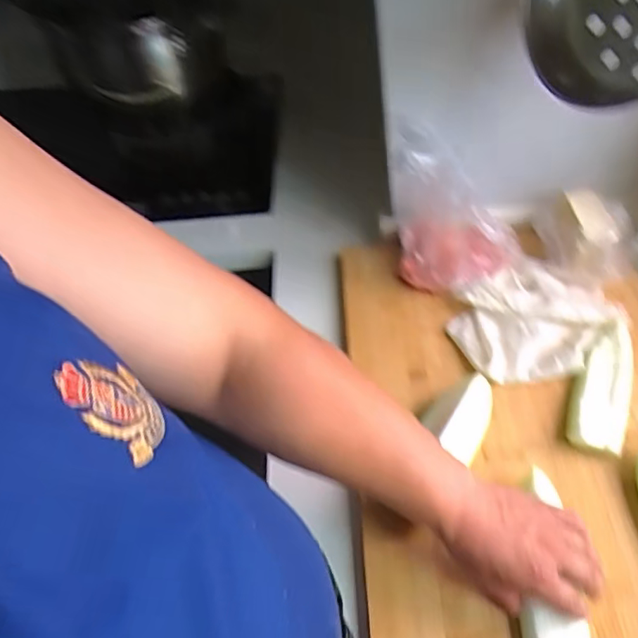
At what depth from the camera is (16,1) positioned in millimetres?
860

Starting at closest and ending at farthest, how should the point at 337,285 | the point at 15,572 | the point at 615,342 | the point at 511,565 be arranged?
the point at 15,572 < the point at 511,565 < the point at 615,342 < the point at 337,285

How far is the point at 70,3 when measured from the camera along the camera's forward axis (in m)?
0.828

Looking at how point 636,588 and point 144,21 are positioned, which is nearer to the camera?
point 636,588

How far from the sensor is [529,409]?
56.0 centimetres

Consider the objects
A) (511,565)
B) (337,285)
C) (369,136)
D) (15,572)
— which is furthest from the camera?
(369,136)

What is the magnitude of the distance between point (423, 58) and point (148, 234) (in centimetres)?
54.0

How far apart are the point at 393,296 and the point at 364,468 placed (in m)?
0.357

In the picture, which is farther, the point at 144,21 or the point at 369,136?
the point at 369,136

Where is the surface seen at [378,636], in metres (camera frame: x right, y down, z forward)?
(0.054, 0.272, 0.439)

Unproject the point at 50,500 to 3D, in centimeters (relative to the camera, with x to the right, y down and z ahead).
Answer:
(-8.1, 5.9, 19.2)

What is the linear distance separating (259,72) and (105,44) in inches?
10.75

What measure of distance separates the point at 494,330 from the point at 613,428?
17.6 cm

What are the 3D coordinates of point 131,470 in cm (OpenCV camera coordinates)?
(-6.5, 5.7, 21.7)

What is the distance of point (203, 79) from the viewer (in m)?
0.884

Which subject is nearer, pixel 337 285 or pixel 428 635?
pixel 428 635

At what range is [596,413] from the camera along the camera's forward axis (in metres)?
0.536

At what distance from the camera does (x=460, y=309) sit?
0.648 meters

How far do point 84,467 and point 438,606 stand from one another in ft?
1.246

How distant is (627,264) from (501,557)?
43.1 cm

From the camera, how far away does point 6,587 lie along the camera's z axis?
0.181m

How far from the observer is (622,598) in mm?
434

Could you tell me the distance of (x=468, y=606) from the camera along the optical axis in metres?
0.455
